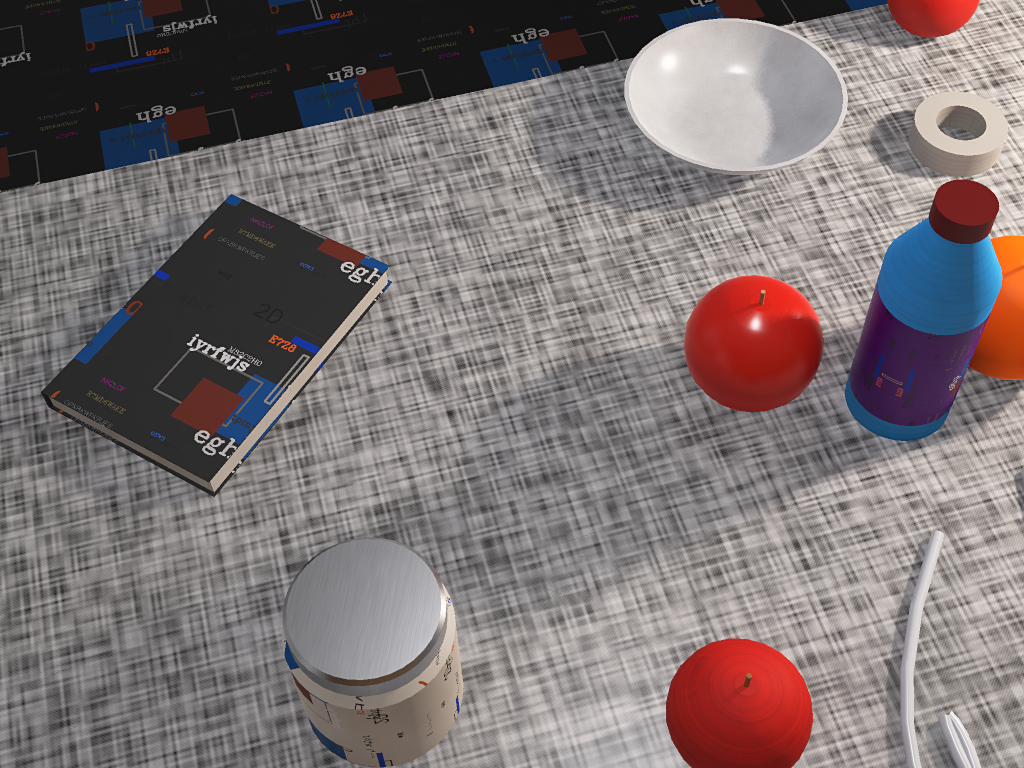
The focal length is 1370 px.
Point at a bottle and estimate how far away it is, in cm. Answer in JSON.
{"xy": [926, 316], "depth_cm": 68.0}
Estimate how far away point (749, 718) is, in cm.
61.1
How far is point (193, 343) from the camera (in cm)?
79.7
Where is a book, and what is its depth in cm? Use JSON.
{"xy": [218, 342], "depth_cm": 79.7}
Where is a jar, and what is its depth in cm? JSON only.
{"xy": [373, 651], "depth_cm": 59.4}
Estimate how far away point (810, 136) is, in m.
0.889
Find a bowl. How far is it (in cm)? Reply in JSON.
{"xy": [735, 96], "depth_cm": 92.5}
